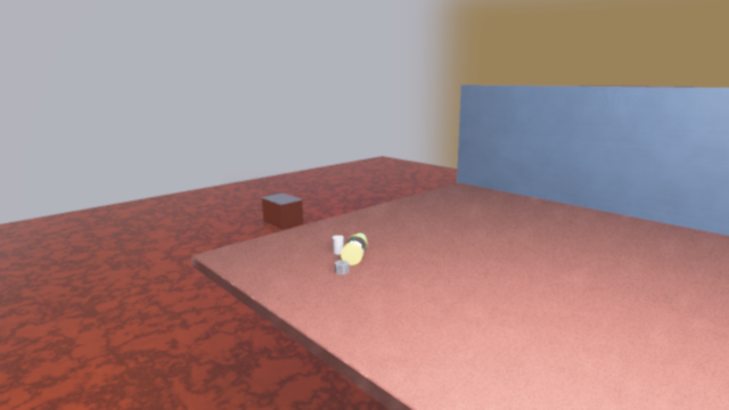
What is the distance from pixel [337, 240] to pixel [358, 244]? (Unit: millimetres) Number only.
69
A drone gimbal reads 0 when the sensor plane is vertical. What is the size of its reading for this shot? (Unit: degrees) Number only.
16
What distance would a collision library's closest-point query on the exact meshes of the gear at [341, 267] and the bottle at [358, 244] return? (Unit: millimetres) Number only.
23
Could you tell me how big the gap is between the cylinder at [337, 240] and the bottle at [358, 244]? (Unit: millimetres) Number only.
10
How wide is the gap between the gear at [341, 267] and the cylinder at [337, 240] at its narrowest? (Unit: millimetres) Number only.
83
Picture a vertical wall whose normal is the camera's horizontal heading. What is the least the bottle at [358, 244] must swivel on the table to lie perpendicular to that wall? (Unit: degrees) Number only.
11
